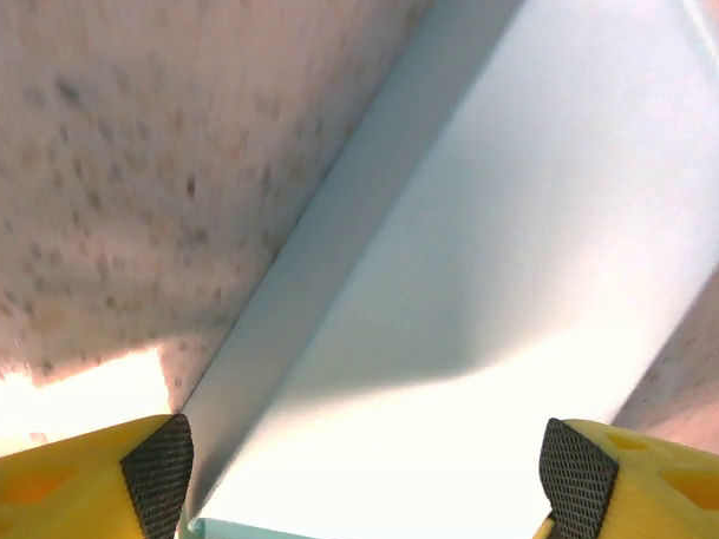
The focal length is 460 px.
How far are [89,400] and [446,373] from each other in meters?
0.086

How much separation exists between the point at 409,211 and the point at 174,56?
0.060m

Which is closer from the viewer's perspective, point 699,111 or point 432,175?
point 432,175

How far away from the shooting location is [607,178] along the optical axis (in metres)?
0.108

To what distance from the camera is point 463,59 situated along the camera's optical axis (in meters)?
0.095

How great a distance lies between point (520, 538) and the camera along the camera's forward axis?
135mm

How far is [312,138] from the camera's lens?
0.377 feet

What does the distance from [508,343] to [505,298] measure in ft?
0.039

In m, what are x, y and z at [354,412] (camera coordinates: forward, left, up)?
(0.099, 0.001, -0.031)

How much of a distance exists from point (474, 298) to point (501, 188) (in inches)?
0.98

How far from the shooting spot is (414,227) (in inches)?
3.66

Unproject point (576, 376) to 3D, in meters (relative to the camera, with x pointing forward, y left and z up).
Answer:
(0.123, -0.059, -0.029)

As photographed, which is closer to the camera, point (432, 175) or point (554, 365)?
point (432, 175)

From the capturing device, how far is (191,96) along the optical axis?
0.101 meters

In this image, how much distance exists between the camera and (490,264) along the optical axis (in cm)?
10.2

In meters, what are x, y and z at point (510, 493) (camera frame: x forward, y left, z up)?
(0.128, -0.043, -0.063)

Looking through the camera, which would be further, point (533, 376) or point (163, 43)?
point (533, 376)

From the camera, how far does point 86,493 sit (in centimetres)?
6.3

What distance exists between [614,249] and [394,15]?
81 millimetres

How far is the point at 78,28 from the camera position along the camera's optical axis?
0.089m

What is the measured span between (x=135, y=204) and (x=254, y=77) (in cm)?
3.9
